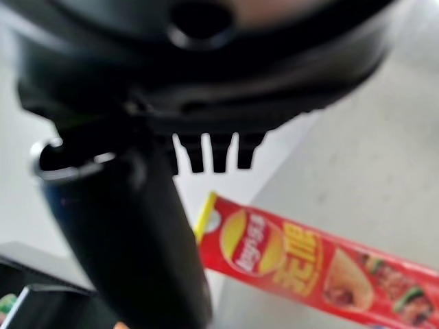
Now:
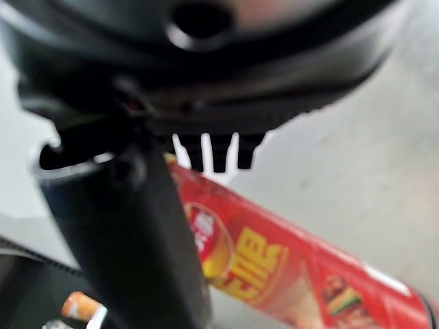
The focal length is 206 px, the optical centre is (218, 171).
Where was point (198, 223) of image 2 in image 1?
[250, 233]
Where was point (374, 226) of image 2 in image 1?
[391, 227]
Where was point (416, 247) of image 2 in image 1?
[428, 239]
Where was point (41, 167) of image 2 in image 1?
on the gripper
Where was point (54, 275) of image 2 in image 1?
[100, 308]
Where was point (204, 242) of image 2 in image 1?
[254, 246]
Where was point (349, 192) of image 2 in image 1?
[366, 200]
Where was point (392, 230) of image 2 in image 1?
[407, 228]
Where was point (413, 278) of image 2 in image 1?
[429, 266]
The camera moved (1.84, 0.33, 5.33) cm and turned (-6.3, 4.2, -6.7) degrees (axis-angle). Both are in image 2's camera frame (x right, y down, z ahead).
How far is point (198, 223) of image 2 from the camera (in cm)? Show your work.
Match in image 1: (250, 233)
Lens distortion: small
Without the rotation = (250, 233) rotated by (6.3, -4.2, 6.7) degrees = (228, 211)
Parallax in x = 228 - 198 = 30 px
Pixels from centre = 228 - 218 = 10 px
Depth = (focal length * move right - pixels from centre * move ahead) / parallax = (206 * 1.84 - 10 * 5.33) / 30 = (379.04 - 53.3) / 30 = 325.74 / 30 = 10.9 cm
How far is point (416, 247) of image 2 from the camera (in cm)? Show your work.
Match in image 1: (428, 239)
Lens distortion: small
Without the rotation = (428, 239) rotated by (6.3, -4.2, 6.7) degrees = (386, 232)
Parallax in x = 386 - 416 = -30 px
Pixels from centre = 386 - 218 = 168 px
Depth = (focal length * move right - pixels from centre * move ahead) / parallax = (206 * 1.84 - 168 * 5.33) / (-30) = (379.04 - 895.44) / (-30) = -516.4 / (-30) = 17.2 cm
